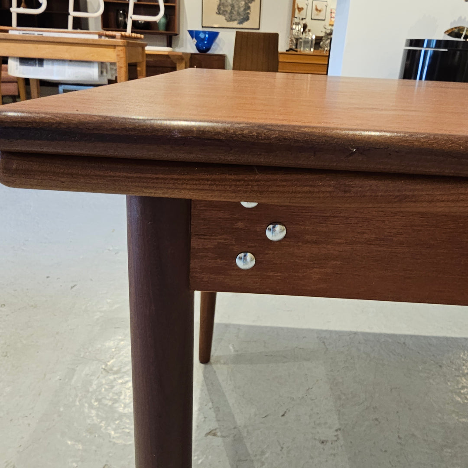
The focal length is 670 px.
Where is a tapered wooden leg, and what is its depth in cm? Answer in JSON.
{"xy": [206, 326], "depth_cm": 233.9}
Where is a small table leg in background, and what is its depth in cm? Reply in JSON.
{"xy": [121, 64], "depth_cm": 410.4}
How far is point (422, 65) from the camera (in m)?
3.05
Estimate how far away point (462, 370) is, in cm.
238.6
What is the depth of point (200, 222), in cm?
182.5
